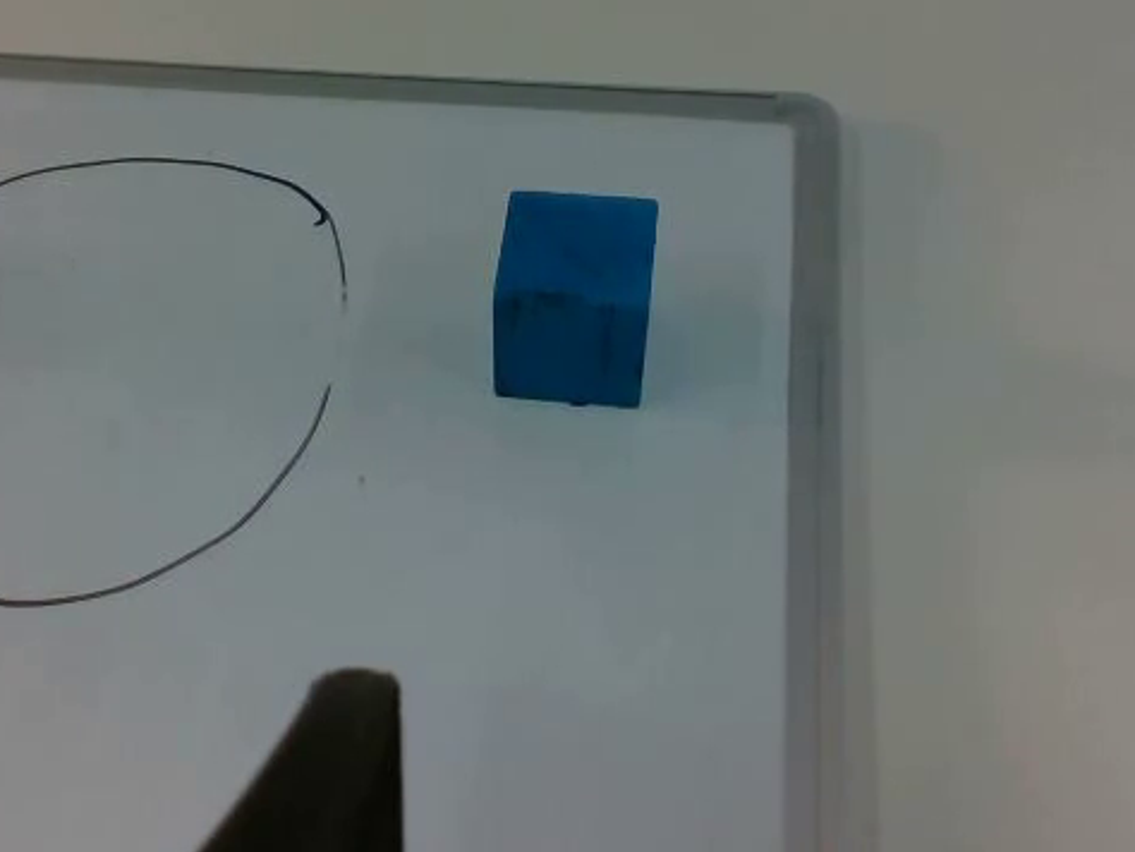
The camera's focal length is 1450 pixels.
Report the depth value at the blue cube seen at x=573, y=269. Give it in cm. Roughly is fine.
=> Roughly 45 centimeters.
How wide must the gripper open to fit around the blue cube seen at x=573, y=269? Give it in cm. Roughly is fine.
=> Around 5 centimeters across.
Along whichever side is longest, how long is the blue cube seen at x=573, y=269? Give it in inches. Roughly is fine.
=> My estimate is 3 inches.
